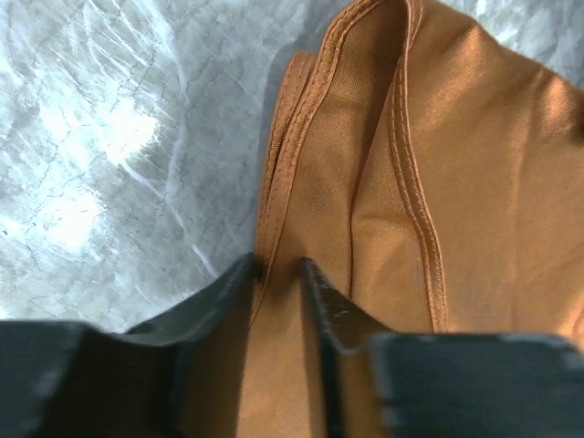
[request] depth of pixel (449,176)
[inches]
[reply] about 6 inches
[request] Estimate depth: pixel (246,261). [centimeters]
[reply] about 14 centimeters
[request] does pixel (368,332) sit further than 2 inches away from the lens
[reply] yes
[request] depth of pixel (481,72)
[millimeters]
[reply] about 144 millimeters
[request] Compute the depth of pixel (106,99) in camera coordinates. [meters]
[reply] about 0.12 meters
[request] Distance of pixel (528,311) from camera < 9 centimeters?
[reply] no
